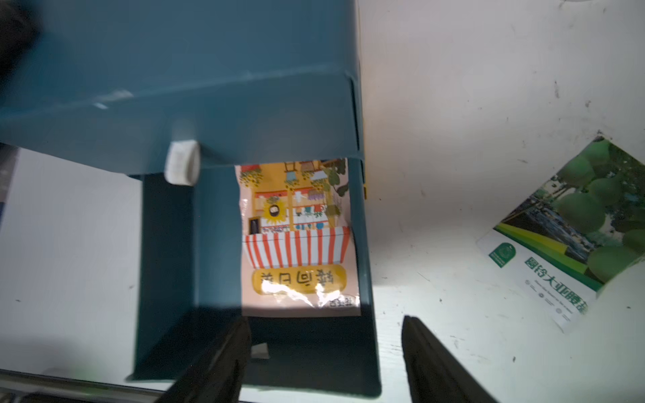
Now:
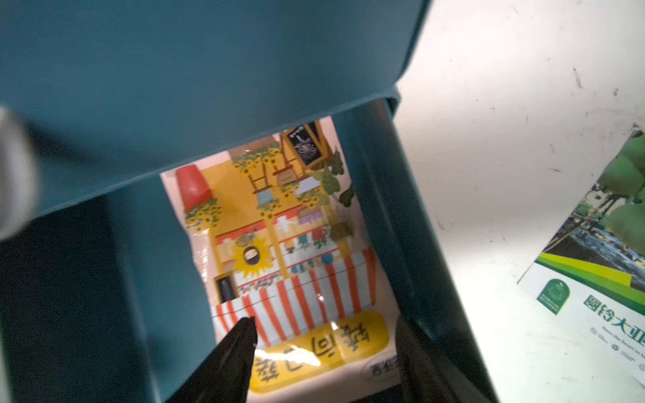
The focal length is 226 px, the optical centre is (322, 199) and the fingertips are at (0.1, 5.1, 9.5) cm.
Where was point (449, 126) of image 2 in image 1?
[442, 120]
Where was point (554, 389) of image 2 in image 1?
[491, 321]
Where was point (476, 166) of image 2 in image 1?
[458, 152]
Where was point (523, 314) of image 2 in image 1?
[476, 265]
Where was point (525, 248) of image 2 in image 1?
[487, 217]
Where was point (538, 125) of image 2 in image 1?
[515, 125]
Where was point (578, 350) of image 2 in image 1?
[514, 297]
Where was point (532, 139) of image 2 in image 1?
[508, 135]
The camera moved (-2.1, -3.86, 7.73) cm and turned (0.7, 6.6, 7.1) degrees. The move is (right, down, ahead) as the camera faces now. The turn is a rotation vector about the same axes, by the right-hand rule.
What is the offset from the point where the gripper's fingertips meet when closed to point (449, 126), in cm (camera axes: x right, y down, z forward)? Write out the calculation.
Same point in image 1: (442, 120)
Lens distortion: small
Without the rotation = (442, 120) rotated by (-0.7, -6.6, -7.1) degrees = (400, 115)
Parallax in x = 400 - 449 = -49 px
Pixels from centre = 400 - 322 = 78 px
Depth = (focal length * move right - pixels from centre * move ahead) / parallax = (226 * (-2.1) - 78 * 7.73) / (-49) = (-474.6 - 602.94) / (-49) = -1077.54 / (-49) = 22.0 cm
Right of the camera ~ 12.3 cm
Down from the camera ~ -6.6 cm
From the fingertips = (right, down, depth) - fingertips = (12.3, -6.6, 22.0) - (0.1, 5.1, 9.5) = (12.2, -11.7, 12.5) cm
Is that point where the fingertips would close? no
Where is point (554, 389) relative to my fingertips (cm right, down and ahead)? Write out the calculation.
Same point in image 1: (491, 321)
Lens distortion: small
Without the rotation = (491, 321) rotated by (-0.7, -6.6, -7.1) degrees = (467, 296)
Parallax in y = 296 - 389 = -93 px
Pixels from centre = 296 - 199 = 97 px
Depth = (focal length * move down - pixels from centre * move ahead) / parallax = (226 * (-3.86) - 97 * 7.73) / (-93) = (-872.36 - 749.81) / (-93) = -1622.17 / (-93) = 17.4 cm
Right of the camera ~ 17.9 cm
Down from the camera ~ 13.6 cm
From the fingertips = (right, down, depth) - fingertips = (17.9, 13.6, 17.4) - (0.1, 5.1, 9.5) = (17.8, 8.5, 7.9) cm
Is that point where the fingertips would close? no
